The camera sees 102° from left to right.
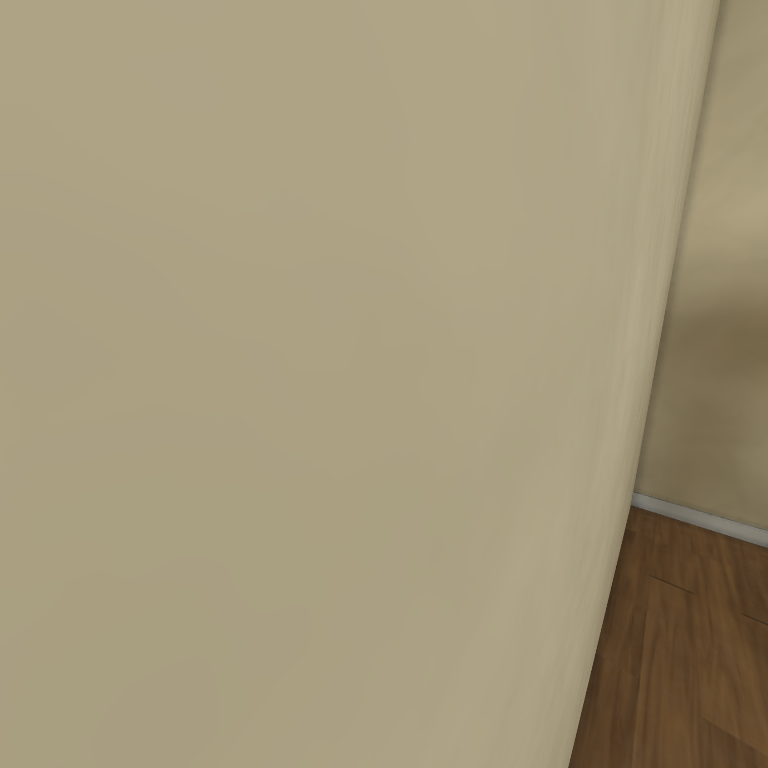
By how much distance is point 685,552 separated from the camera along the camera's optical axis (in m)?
1.544

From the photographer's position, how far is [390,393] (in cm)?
7.1

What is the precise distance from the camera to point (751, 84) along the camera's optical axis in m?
1.406

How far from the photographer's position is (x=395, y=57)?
0.059 metres

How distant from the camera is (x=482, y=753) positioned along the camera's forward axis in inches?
6.76

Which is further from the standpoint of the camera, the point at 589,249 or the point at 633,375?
the point at 633,375

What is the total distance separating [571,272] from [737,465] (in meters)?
2.319

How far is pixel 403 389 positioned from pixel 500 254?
64 millimetres

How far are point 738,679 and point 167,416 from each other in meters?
1.794

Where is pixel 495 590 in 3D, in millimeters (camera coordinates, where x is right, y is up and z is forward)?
(54, -100, 149)

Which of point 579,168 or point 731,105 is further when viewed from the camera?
point 731,105

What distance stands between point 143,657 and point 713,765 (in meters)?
1.520

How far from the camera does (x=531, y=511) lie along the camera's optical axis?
179 mm

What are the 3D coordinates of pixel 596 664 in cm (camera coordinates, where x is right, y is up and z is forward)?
(72.0, -95.1, 104.1)

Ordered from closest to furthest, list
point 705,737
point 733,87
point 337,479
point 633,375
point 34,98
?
point 34,98 → point 337,479 → point 633,375 → point 705,737 → point 733,87

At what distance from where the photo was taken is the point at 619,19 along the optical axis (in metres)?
0.174

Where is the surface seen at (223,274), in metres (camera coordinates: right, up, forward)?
(-0.022, 0.015, 0.042)

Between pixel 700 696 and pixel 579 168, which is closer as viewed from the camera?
pixel 579 168

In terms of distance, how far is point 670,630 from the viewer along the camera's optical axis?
115.5cm

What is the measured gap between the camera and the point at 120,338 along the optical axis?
3.5cm

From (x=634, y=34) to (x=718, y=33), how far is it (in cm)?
235.0

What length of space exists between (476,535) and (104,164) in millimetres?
139

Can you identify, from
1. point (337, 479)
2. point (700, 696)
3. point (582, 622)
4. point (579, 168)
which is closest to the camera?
point (337, 479)
